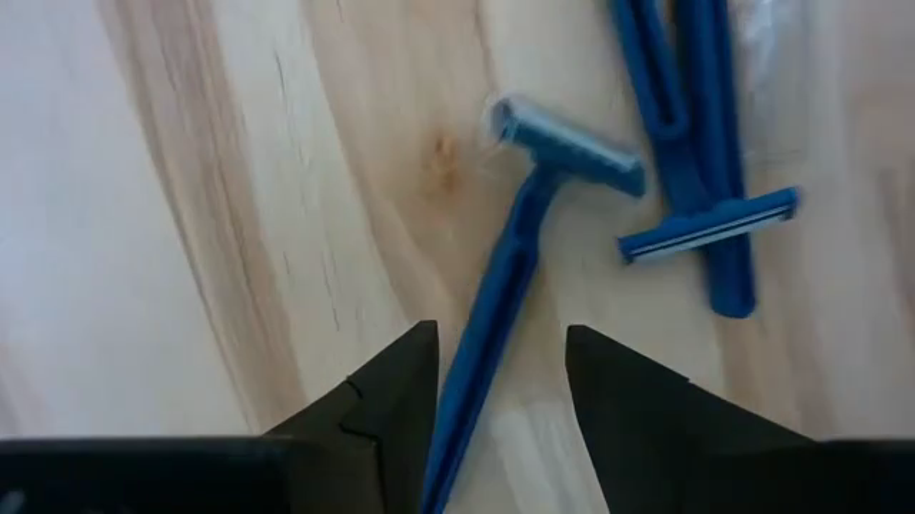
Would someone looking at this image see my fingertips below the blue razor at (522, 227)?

yes

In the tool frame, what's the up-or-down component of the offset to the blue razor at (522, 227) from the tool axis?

2.3 cm up

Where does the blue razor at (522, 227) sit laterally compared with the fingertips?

0.5 cm to the right

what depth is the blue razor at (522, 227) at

11.8 cm

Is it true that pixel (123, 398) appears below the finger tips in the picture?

yes

